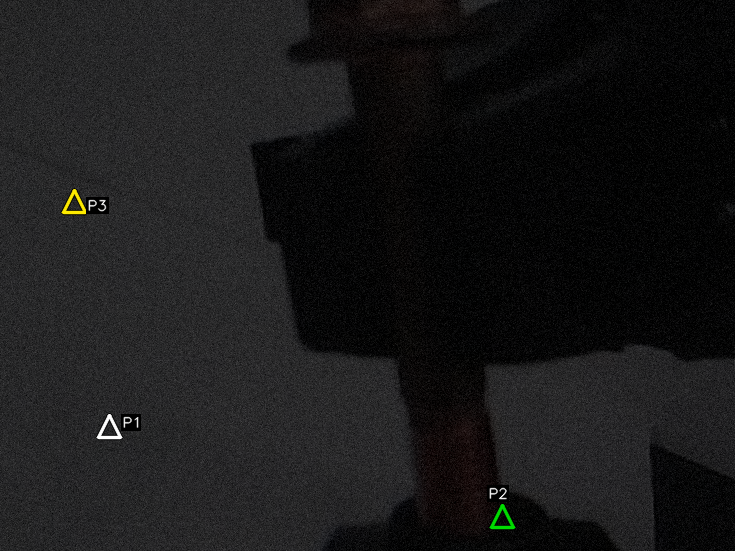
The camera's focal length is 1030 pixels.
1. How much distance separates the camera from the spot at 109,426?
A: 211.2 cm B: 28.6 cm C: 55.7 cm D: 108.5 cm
C
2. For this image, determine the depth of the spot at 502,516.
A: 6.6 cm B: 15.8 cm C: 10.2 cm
C
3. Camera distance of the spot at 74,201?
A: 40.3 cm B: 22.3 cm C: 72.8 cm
C
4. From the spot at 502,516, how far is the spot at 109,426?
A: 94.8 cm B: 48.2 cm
B
